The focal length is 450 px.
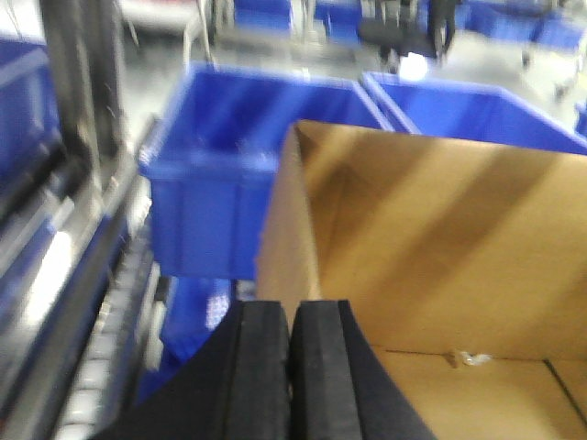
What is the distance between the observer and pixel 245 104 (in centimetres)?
90.9

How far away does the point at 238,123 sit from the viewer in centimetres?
96.1

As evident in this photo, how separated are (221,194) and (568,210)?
1.123 ft

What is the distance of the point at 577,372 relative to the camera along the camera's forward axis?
47.4cm

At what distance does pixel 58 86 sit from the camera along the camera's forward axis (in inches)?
30.91

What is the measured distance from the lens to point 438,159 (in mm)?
381

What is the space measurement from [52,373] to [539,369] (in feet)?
1.688

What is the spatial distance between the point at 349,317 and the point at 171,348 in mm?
904

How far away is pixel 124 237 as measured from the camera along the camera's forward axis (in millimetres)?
700

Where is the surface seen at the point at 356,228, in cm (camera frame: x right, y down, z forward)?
(6.6, 2.6, 40.3)

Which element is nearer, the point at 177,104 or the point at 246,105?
the point at 177,104

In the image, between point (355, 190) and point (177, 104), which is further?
point (177, 104)

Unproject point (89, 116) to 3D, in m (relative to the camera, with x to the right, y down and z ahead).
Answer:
(-0.348, -0.151, 0.827)

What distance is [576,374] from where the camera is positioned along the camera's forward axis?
0.474 meters

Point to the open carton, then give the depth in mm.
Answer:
(440, 238), 388 mm

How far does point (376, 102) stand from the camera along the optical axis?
916mm

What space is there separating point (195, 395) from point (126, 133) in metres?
0.891

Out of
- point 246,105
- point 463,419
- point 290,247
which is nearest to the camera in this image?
point 290,247
